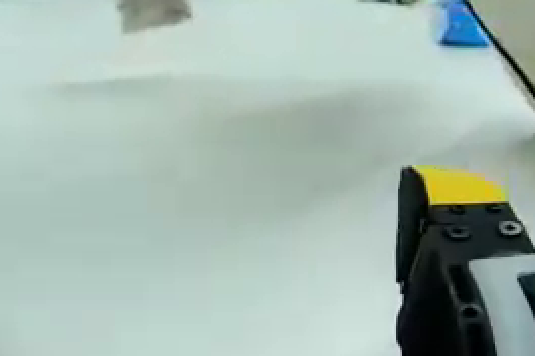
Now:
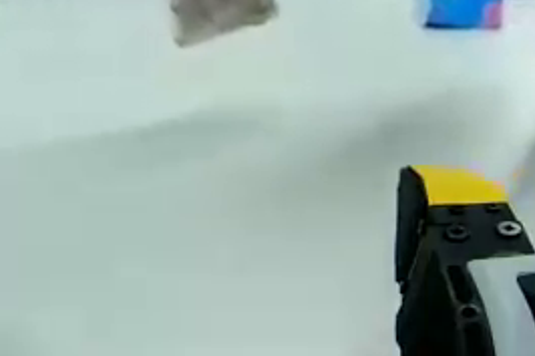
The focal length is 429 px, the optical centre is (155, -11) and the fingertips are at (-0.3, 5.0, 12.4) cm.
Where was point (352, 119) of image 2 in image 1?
[355, 126]
